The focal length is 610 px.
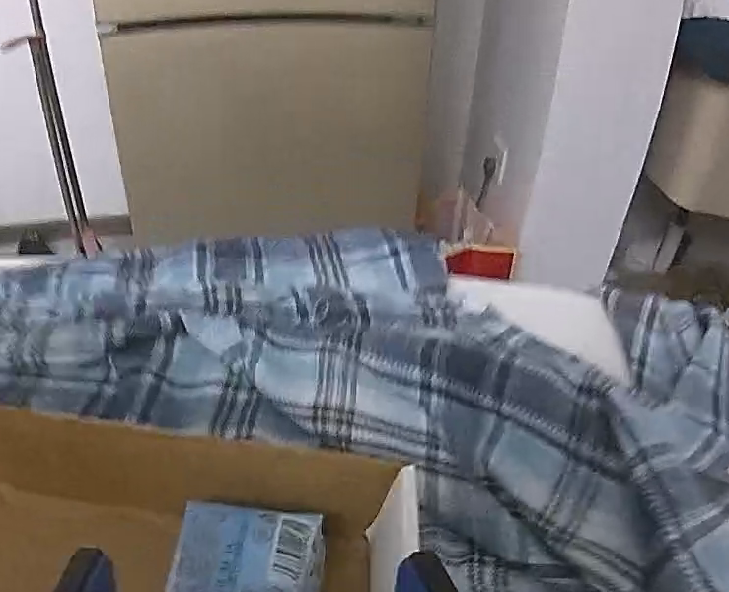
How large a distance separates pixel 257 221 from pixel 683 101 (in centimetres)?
90.7

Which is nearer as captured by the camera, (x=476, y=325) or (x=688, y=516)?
(x=688, y=516)

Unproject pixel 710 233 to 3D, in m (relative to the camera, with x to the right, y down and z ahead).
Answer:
(1.125, -0.247, 1.732)

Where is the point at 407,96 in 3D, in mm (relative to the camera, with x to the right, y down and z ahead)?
(79, -327, 956)

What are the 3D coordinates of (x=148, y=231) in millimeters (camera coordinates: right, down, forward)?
(-388, -126, 1057)

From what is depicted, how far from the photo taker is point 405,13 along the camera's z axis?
87.1 centimetres

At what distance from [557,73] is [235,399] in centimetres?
101.4

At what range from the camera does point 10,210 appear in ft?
4.955

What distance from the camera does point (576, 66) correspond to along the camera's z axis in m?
1.018

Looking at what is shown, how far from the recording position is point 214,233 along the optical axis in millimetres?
1081

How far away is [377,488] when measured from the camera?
172mm

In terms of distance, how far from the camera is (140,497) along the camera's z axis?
177mm

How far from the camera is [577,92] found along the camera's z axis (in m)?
1.053

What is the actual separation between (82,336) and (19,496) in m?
0.078

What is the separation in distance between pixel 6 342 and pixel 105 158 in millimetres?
1385

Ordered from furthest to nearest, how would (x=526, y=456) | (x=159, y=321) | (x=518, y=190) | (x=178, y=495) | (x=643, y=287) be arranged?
(x=643, y=287)
(x=518, y=190)
(x=159, y=321)
(x=526, y=456)
(x=178, y=495)

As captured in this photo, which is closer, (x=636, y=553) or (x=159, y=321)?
(x=636, y=553)

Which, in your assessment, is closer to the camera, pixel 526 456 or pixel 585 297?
pixel 526 456

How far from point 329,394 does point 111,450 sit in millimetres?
85

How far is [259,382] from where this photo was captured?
232mm

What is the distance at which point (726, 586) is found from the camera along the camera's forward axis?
0.140m

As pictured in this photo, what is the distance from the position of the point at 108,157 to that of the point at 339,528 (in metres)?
1.497

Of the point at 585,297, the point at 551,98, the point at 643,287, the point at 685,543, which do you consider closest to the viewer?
the point at 685,543
